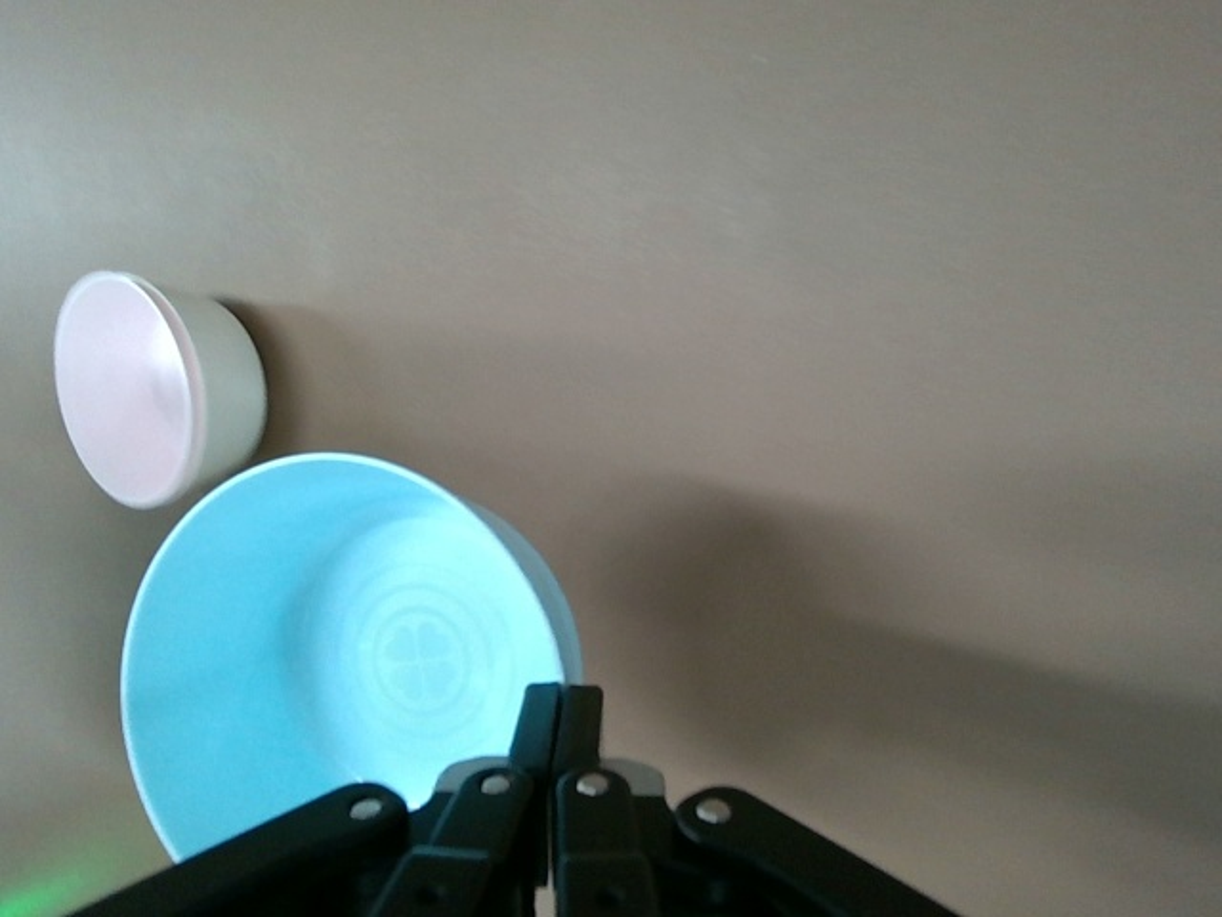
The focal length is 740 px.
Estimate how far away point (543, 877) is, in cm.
12.7
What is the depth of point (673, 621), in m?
0.31
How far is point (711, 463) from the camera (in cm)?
29.3
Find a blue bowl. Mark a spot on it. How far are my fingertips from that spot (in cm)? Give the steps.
Where the fingertips would meet: at (567, 730), depth: about 16.4 cm
Blue bowl: at (340, 625), depth: about 21.4 cm
Ahead = object depth - fingertip depth = 21.4 - 16.4 = 5.0 cm
Right of the fingertips: about -6.9 cm
Down from the fingertips: about -1.2 cm
Distance = sqrt(ahead^2 + right^2 + down^2) = sqrt(5.0^2 + (-6.9)^2 + (-1.2)^2) = 8.6 cm
